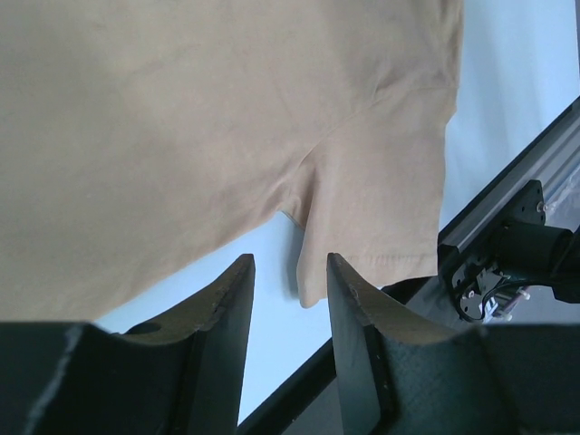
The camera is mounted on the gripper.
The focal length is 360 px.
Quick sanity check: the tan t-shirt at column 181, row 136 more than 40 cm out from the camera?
nope
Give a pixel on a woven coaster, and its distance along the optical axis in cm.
I don't see any woven coaster in this image.
